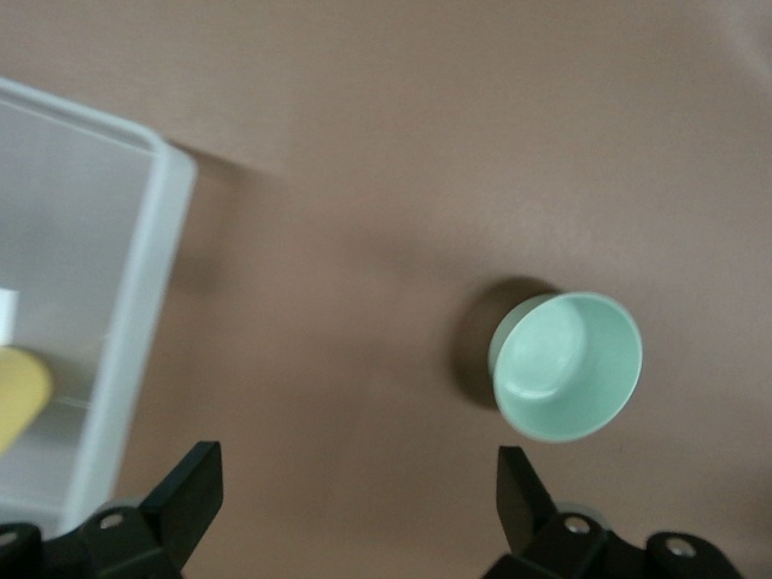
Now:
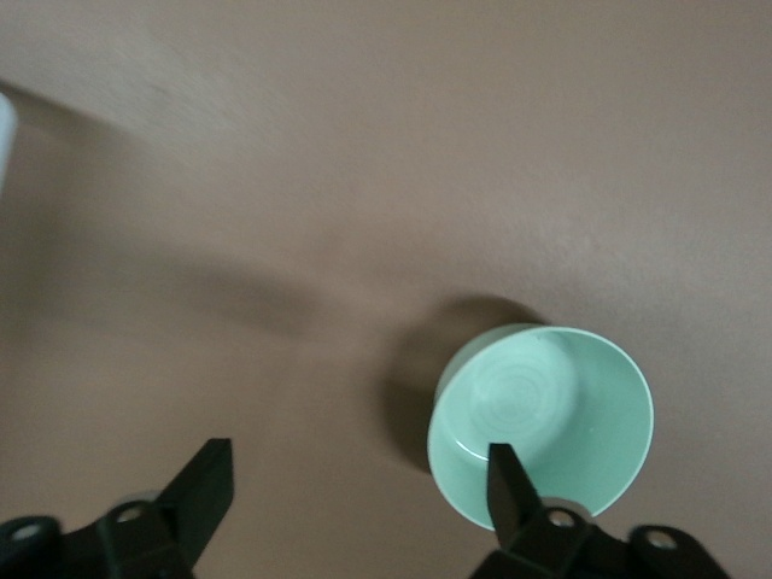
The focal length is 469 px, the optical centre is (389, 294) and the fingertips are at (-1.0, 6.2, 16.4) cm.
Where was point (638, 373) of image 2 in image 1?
[630, 322]
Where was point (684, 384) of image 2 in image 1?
[660, 330]
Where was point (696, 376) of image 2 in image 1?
[668, 325]
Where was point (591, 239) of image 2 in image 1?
[591, 232]
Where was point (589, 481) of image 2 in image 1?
[598, 401]
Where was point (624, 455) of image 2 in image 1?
[622, 381]
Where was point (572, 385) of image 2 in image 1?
[583, 336]
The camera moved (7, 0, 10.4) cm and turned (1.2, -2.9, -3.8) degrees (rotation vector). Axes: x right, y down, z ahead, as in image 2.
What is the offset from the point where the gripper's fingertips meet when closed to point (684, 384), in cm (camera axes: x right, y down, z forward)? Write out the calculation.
Same point in image 1: (660, 330)
Lens distortion: small, but the shift is too small to rely on once the turn is undone
Estimated depth ~ 29.5 cm
Right of the camera ~ 18.8 cm
Down from the camera ~ 5.7 cm
From the fingertips = (right, down, depth) - fingertips = (18.8, 5.7, 29.5) - (-1.0, 6.2, 16.4) = (19.8, -0.5, 13.1) cm
Would the fingertips close on that exact spot? no
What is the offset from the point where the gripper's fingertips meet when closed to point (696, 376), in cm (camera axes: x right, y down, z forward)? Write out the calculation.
Same point in image 1: (668, 325)
Lens distortion: small, but the shift is too small to rely on once the turn is undone
Estimated depth ~ 29.5 cm
Right of the camera ~ 19.5 cm
Down from the camera ~ 5.2 cm
From the fingertips = (right, down, depth) - fingertips = (19.5, 5.2, 29.5) - (-1.0, 6.2, 16.4) = (20.5, -1.0, 13.1) cm
Would the fingertips close on that exact spot? no
